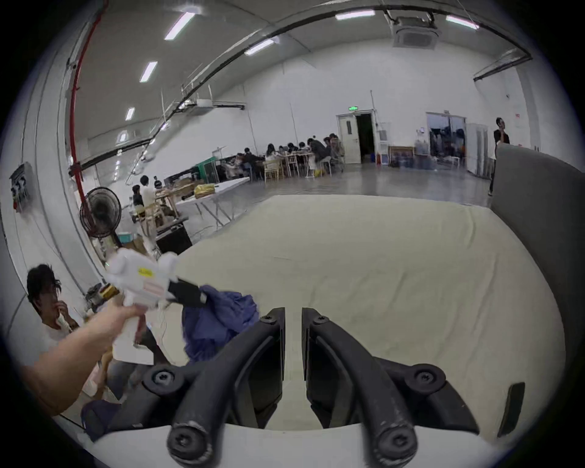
Are the camera and the point at x=312, y=294 separated by more than 1 meter? (yes/no)
=> No
Are the camera and the point at x=235, y=252 separated by more than 0.4 meters? (yes/no)
=> Yes
Are the camera and the point at x=408, y=111 separated by more than 3 meters? (yes/no)
=> Yes
